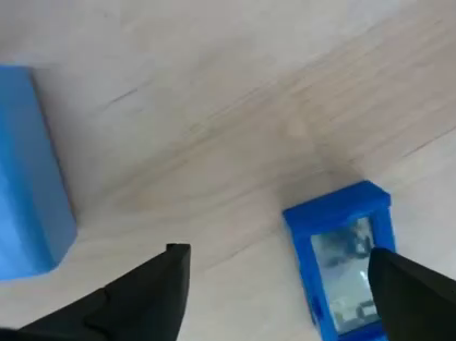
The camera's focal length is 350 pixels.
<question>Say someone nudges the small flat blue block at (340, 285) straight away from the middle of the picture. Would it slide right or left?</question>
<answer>Right</answer>
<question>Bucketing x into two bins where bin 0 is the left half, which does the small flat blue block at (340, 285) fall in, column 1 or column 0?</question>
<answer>Column 1</answer>
